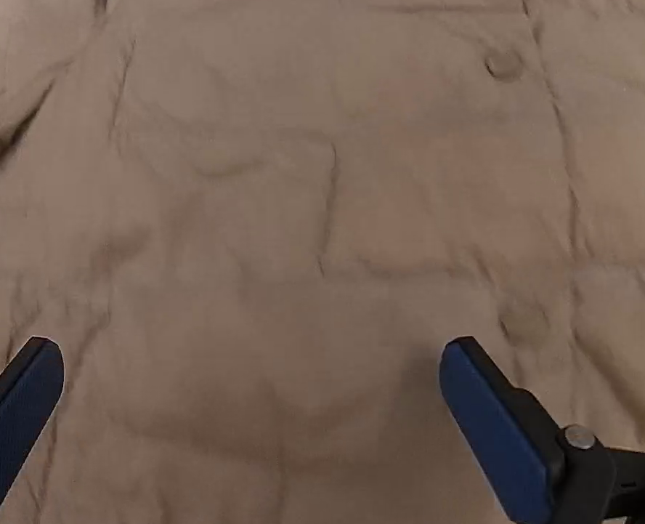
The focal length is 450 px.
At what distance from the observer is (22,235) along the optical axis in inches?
6.93

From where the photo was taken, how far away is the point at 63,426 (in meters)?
0.15

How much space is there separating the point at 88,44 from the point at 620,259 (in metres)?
0.26

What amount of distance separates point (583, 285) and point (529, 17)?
113 mm

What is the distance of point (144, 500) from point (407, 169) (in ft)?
0.48

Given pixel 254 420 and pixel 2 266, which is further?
pixel 2 266

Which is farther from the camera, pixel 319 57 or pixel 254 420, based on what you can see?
pixel 319 57

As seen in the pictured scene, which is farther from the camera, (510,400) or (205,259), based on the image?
(205,259)

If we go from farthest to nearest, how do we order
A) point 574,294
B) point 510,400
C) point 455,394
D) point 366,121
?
point 366,121 > point 574,294 > point 455,394 > point 510,400

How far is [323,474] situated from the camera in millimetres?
125

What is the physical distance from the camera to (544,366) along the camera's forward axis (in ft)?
0.42

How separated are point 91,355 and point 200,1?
16.5 cm

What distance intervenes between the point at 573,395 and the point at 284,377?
93mm

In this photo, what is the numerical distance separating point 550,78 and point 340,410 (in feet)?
0.47

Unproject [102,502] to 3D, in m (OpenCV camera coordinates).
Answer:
(-0.077, 0.094, 0.136)

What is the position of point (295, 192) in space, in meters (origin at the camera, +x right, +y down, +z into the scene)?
(-0.009, -0.024, 0.156)

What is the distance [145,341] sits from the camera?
14.9 cm

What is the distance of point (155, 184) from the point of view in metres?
0.17

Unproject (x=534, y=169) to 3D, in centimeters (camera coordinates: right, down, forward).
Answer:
(7.6, -3.0, 14.3)

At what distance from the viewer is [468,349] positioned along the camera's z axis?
107 mm

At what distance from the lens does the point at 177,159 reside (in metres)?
0.17

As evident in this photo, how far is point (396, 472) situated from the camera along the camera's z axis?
4.84 inches

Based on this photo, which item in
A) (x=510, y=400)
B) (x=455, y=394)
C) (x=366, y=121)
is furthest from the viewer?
(x=366, y=121)
